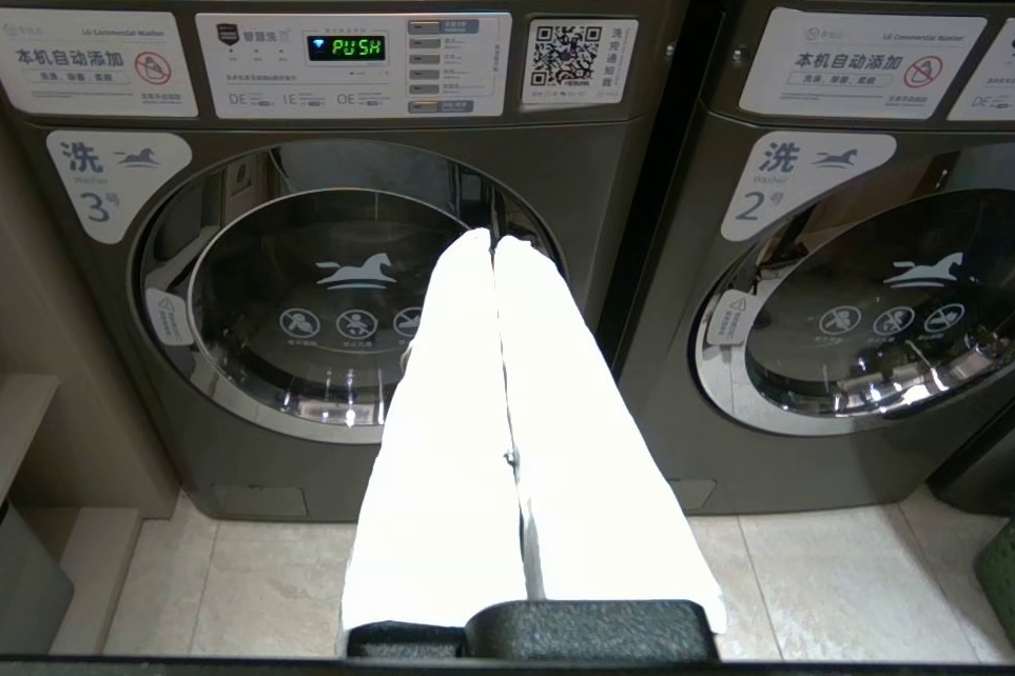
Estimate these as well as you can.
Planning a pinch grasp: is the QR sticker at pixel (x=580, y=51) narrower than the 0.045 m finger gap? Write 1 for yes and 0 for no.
0
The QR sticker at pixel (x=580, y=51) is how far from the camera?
The distance between the lens and the QR sticker at pixel (x=580, y=51) is 0.655 m.
